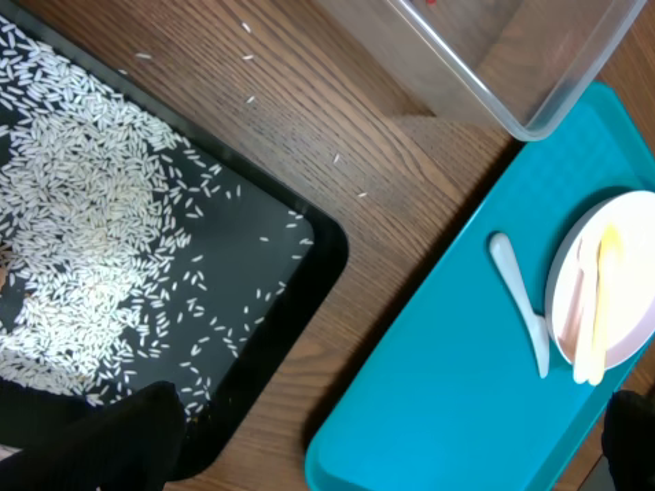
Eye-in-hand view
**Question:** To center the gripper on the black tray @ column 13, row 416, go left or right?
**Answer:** left

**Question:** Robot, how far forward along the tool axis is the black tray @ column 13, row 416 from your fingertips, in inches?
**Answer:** 3.9

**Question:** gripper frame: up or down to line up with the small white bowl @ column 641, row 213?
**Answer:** down

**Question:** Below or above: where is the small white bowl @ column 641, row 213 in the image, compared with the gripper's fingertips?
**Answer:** above

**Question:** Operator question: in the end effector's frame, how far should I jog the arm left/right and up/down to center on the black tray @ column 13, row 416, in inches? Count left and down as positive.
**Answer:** (8.0, 4.4)

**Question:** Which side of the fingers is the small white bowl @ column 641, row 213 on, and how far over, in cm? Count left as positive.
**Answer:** -24.1

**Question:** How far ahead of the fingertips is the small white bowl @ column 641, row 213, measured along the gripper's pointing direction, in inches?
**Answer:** 13.1

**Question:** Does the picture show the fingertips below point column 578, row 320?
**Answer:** yes

